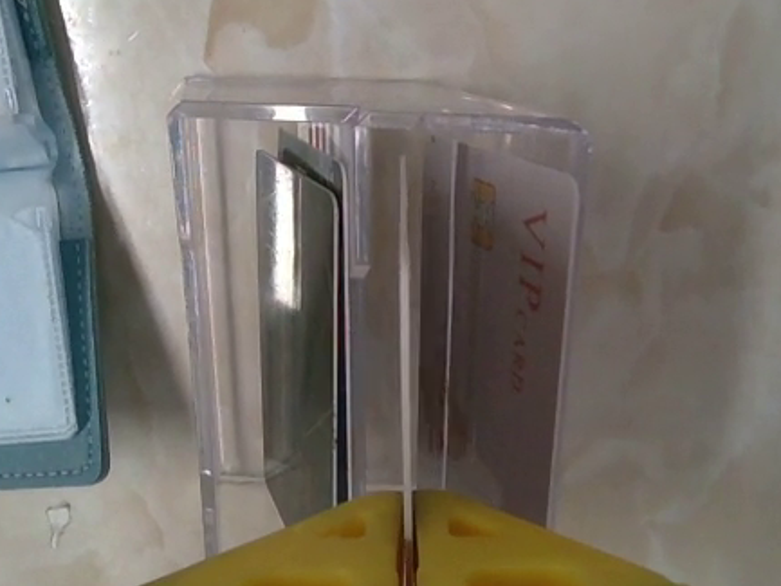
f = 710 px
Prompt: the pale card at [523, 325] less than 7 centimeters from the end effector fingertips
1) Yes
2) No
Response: 1) Yes

